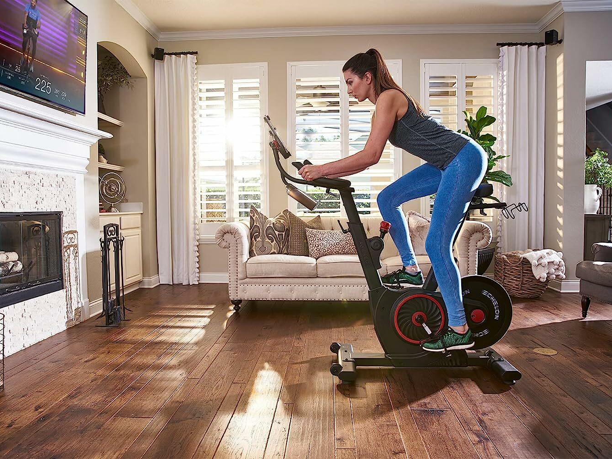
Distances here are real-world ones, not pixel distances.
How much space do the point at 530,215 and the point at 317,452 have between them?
4.51m

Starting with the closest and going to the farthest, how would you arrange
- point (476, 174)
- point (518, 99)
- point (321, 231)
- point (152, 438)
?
point (152, 438)
point (476, 174)
point (321, 231)
point (518, 99)

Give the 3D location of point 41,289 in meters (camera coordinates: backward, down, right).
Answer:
(-3.33, 0.41, -1.82)

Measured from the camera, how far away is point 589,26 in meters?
4.96

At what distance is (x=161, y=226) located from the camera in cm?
561

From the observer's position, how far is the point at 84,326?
3.68m

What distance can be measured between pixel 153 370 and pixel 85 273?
5.53 ft

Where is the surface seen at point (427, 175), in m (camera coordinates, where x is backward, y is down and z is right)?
(-2.50, -0.27, 0.62)

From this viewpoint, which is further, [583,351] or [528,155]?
[528,155]

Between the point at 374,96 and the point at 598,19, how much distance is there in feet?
12.9

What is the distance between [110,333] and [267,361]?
1340 millimetres

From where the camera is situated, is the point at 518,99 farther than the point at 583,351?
Yes

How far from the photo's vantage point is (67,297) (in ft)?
11.9

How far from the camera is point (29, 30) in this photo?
9.96 feet

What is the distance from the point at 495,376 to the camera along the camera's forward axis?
2542 mm

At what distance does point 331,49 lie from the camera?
220 inches

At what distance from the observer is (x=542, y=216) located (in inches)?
213

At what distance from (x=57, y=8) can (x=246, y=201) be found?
9.15 ft

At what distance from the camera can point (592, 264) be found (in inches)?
147

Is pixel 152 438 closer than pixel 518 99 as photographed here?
Yes

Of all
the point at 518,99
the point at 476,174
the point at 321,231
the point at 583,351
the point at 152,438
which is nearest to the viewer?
the point at 152,438

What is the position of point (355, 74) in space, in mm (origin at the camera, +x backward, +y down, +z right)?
(-2369, -751, 241)

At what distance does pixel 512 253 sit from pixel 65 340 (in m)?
4.03
